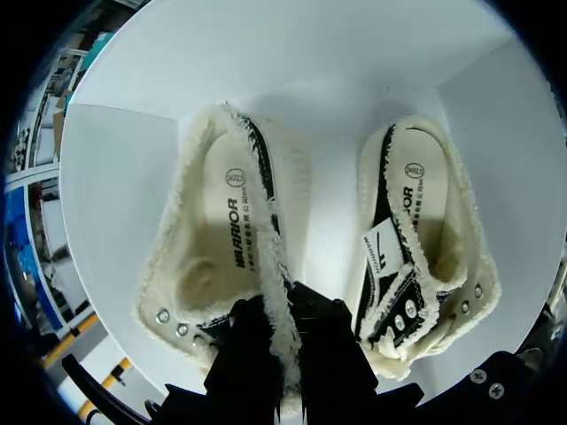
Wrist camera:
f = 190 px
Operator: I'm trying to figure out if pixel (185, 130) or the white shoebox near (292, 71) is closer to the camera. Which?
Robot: The white shoebox near (292, 71).
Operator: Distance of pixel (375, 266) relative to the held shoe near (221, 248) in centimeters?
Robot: Approximately 10.8 cm.
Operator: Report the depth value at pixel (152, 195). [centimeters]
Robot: Approximately 13.5 cm.
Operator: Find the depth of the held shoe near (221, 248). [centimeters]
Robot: Approximately 11.7 cm.
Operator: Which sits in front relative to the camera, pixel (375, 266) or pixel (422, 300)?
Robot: Pixel (422, 300).
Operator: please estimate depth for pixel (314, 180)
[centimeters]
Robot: Approximately 15.7 cm.
